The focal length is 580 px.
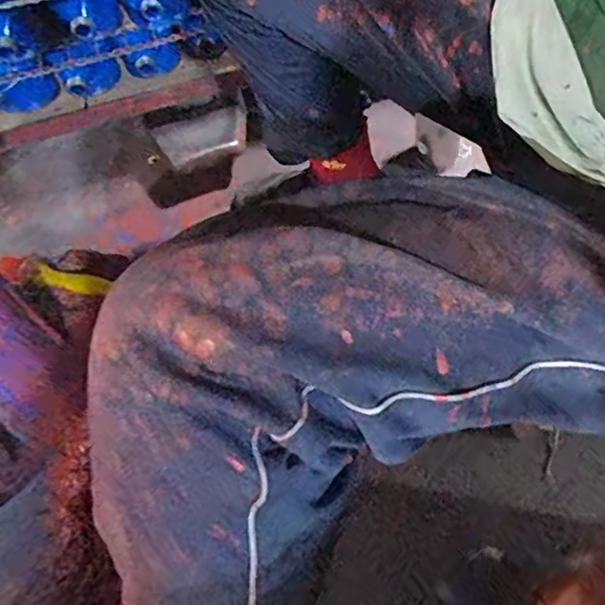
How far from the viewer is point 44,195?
0.854 metres

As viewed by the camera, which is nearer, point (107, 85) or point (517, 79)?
point (517, 79)

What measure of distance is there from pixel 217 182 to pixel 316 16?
40.9cm

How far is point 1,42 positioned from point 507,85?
21.90 inches

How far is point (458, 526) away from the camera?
0.599m

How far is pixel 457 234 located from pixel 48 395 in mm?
461

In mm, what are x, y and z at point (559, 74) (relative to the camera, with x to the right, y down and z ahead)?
(143, -127, 295)

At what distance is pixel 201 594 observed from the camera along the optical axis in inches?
12.80

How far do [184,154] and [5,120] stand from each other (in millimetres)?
232

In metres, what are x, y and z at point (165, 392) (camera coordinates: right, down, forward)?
(-0.056, 0.034, 0.266)

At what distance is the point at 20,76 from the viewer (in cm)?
70.5

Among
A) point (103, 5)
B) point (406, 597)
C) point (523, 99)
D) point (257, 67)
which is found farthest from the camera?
point (103, 5)

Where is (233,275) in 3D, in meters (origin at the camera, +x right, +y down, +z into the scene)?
(-0.030, -0.015, 0.271)

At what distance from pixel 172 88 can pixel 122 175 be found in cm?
14.9

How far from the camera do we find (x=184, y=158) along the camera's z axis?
0.784 meters

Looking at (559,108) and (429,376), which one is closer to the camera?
(429,376)

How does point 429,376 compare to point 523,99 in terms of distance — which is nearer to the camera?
point 429,376

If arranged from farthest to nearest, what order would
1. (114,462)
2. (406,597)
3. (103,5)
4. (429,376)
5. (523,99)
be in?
(103,5) > (406,597) > (523,99) > (114,462) > (429,376)

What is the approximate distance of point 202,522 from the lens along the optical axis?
1.004ft

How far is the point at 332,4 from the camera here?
41.6 centimetres

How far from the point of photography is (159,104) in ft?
2.639

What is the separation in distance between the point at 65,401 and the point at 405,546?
0.356m

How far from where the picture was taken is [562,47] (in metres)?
0.285
